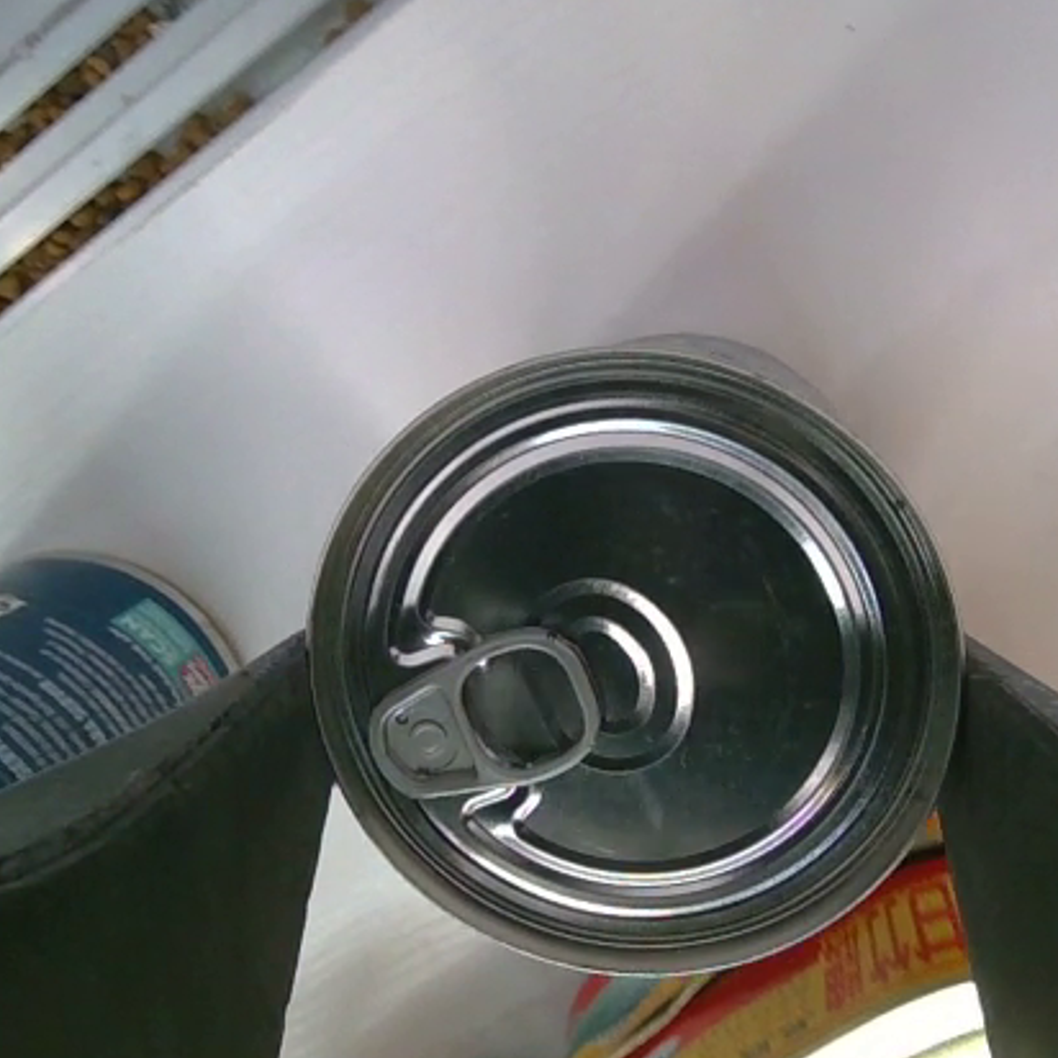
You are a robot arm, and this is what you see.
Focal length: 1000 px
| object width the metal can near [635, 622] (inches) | 3 |
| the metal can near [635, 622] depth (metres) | 0.13 |
